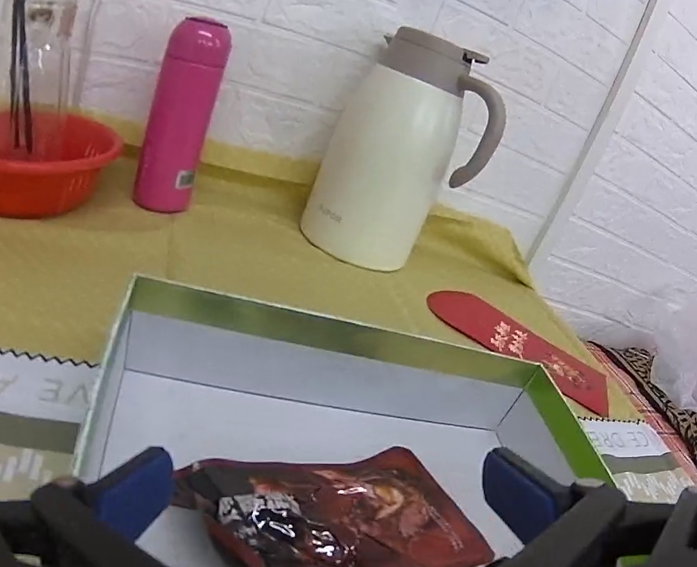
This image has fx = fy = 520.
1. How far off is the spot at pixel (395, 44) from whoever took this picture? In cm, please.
48.8 cm
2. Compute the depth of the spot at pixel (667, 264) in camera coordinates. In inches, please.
33.9 in
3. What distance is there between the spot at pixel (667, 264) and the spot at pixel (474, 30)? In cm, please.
60.8 cm
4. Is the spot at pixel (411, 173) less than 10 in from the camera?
no
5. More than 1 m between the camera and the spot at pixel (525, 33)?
no
